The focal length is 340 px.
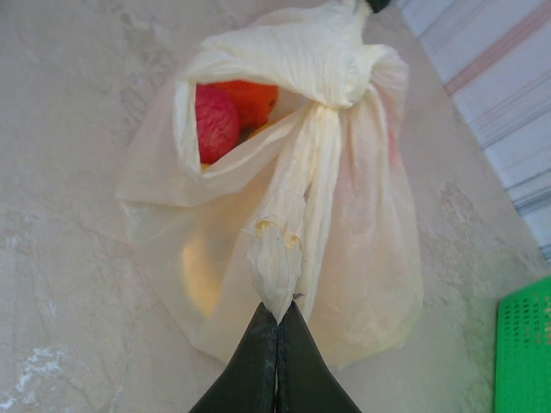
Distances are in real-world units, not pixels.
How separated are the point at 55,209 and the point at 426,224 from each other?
1.310ft

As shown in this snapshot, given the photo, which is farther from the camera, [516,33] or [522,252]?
[516,33]

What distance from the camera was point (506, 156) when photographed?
0.602 m

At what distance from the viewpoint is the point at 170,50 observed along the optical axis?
36.4cm

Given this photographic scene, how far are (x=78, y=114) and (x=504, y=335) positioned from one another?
48.7cm

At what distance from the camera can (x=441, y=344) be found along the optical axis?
0.352 metres

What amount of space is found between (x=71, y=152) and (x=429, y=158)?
0.459m

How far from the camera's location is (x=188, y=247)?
0.250 meters

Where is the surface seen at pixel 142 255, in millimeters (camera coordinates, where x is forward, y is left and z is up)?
(256, 99, -39)

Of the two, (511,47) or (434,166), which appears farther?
(511,47)

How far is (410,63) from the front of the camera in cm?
62.4

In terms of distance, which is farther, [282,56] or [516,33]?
[516,33]

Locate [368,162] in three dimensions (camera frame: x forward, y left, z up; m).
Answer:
(0.144, -0.040, 0.018)

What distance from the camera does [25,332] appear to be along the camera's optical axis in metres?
0.207

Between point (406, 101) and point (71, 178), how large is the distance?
19.59 inches

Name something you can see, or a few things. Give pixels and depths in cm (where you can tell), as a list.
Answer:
- knot [331, 81]: 13.1 cm
- red fruit [215, 120]

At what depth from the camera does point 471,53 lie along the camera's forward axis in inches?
25.16

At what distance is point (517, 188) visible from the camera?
0.591 meters
